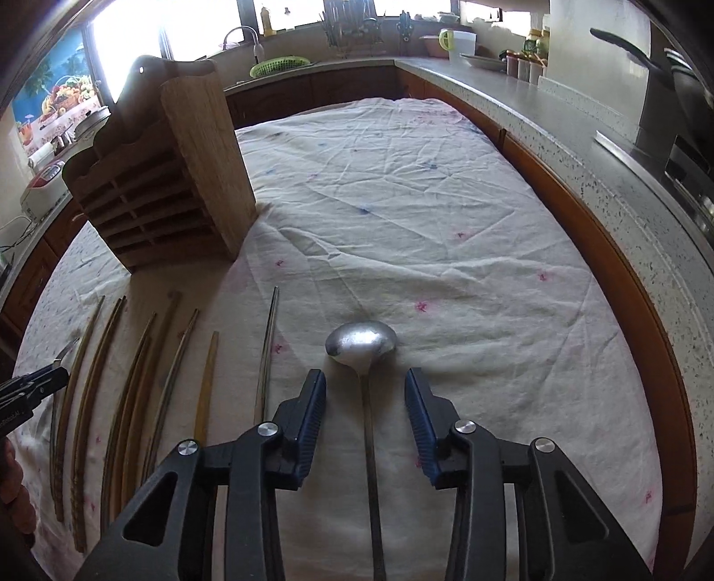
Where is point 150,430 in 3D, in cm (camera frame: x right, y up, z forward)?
(-12.8, -7.5, 11.6)

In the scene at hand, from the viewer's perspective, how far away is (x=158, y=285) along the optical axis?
185mm

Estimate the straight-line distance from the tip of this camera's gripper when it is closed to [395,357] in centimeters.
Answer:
1.9

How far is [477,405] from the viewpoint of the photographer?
0.115 metres

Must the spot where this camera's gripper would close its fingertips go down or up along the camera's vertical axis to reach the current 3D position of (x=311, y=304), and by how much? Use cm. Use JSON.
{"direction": "up", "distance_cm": 3.8}

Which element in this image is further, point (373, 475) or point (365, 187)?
point (365, 187)

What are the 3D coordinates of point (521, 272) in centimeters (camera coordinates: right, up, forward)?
(10.4, 2.2, 15.7)

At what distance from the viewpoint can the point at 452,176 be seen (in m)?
0.227

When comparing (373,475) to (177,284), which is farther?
(177,284)

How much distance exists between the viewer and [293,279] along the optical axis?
170mm

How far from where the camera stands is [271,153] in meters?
0.300

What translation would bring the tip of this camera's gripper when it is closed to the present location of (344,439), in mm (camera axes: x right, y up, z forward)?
(-9, -23, -16)

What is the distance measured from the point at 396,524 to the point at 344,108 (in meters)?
0.524

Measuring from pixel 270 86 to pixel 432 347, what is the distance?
127.4cm

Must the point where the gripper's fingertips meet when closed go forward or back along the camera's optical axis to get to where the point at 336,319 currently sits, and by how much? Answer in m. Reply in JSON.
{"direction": "forward", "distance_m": 0.021}

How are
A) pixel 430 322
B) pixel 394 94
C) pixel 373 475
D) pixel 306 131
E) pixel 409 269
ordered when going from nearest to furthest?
1. pixel 373 475
2. pixel 430 322
3. pixel 409 269
4. pixel 306 131
5. pixel 394 94

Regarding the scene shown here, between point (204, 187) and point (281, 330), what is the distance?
10.6cm

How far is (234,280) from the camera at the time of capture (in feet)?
0.576

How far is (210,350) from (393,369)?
4.14 inches

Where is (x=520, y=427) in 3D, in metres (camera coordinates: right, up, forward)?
(0.075, -0.057, 0.106)

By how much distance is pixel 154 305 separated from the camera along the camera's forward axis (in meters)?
0.172

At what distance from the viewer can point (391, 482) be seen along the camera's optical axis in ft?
0.327

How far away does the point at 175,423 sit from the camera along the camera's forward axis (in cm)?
11.9

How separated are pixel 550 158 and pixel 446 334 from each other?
213 millimetres

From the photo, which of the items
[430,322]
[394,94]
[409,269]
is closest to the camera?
[430,322]

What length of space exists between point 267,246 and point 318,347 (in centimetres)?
9.5

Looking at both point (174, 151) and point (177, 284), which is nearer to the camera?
point (174, 151)
